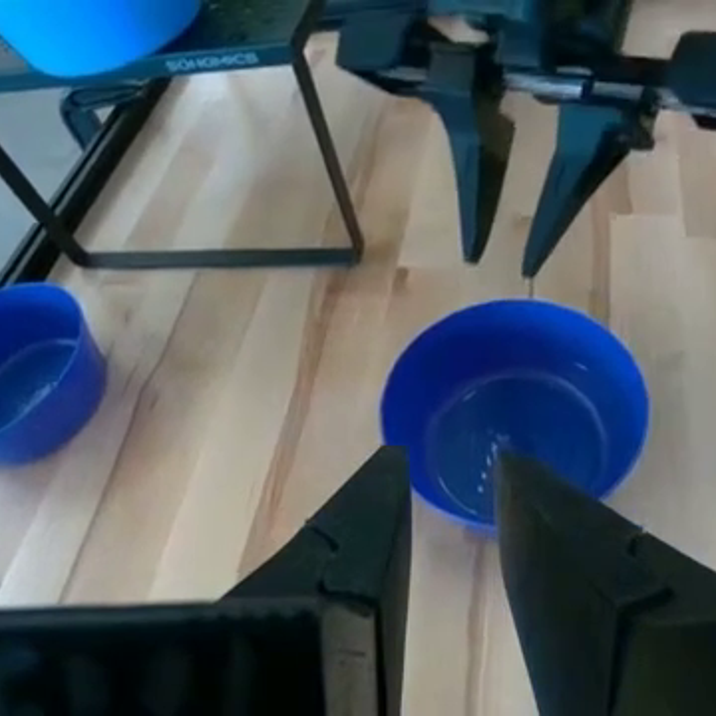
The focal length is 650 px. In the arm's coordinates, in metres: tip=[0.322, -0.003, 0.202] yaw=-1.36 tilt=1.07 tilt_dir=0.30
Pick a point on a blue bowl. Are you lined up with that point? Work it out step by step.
Blue bowl: at (516, 378)
Going straight down, the gripper lands: below the image
Error right in the image ≈ 0.024 m
Error up in the image ≈ 0.164 m
Image right, in the arm's axes = (cos(yaw), sin(yaw)) = (cos(-1.36), sin(-1.36)) = (0.209, -0.978)
Image up, in the arm's axes = (-sin(yaw), cos(yaw)) = (0.978, 0.209)
Move = error right * image right + error up * image up = 0.024 * (0.209, -0.978) + 0.164 * (0.978, 0.209) = (0.165, 0.011) m
Target = tip + move = (0.322, -0.003) + (0.165, 0.011) = (0.487, 0.008) m
Distance to move = sqrt(0.165^2 + 0.011^2) = 0.165 m
Lined up (within 0.02 m)? 0.165 >= 0.02, so no
